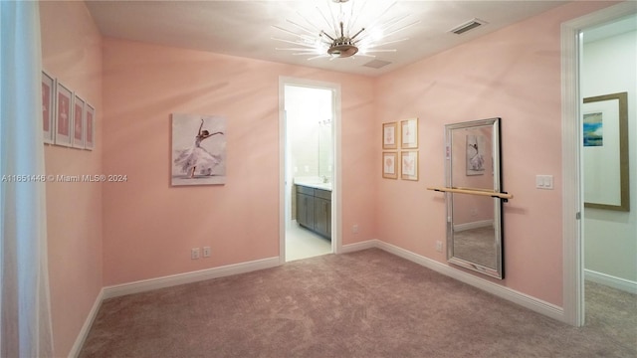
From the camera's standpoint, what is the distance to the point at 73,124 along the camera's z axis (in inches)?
78.7

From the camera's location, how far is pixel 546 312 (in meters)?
2.52

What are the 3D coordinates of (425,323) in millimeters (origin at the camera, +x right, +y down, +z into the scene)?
(916, 1240, 2404)

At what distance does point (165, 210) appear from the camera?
317cm

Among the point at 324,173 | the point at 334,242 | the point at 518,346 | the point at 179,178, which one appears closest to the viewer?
the point at 518,346

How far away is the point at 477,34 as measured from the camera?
296 centimetres

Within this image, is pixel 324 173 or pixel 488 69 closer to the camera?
pixel 488 69

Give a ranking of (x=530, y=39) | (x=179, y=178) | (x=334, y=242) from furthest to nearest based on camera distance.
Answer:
(x=334, y=242) > (x=179, y=178) > (x=530, y=39)

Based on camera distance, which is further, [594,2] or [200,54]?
[200,54]

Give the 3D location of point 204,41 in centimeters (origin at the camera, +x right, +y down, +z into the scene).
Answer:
(-123, -149, 304)

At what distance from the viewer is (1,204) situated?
3.62 ft

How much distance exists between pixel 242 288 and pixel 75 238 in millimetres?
1618

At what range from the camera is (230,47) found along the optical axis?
10.5 feet

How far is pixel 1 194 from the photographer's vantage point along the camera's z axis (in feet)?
3.62

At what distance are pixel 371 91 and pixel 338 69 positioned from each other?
75 cm

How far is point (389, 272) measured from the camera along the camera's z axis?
3.51 m

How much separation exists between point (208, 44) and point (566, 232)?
3942 millimetres

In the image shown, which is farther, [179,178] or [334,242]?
[334,242]

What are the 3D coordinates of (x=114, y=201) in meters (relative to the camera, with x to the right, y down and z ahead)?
(-2.14, 0.23, 2.95)

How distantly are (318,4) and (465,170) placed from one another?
7.70ft

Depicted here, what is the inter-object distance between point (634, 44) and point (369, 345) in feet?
13.0

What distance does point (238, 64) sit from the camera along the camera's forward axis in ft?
11.5

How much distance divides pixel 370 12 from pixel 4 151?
2608 millimetres
